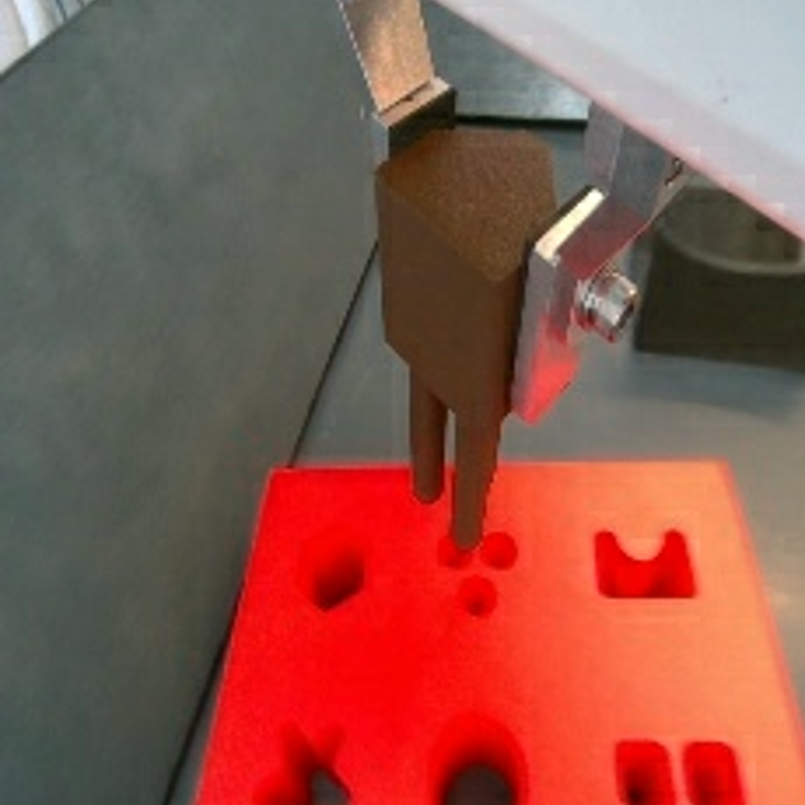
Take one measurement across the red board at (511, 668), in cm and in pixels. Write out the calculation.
Actual size ≈ 22.9 cm
Opposite edges: (229, 668), (782, 668)
Apparent size = 782 - 229 = 553 px
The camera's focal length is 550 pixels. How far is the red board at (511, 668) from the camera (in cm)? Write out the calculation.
Distance from the camera = focal length × actual size / apparent size = 550 × 22.9 / 553 = 22.8 cm
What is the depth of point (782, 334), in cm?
34.8
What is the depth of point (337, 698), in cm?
22.5
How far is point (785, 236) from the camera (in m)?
0.40
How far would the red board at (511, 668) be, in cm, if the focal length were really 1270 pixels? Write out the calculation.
Distance from the camera = focal length × actual size / apparent size = 1270 × 22.9 / 553 = 52.6 cm
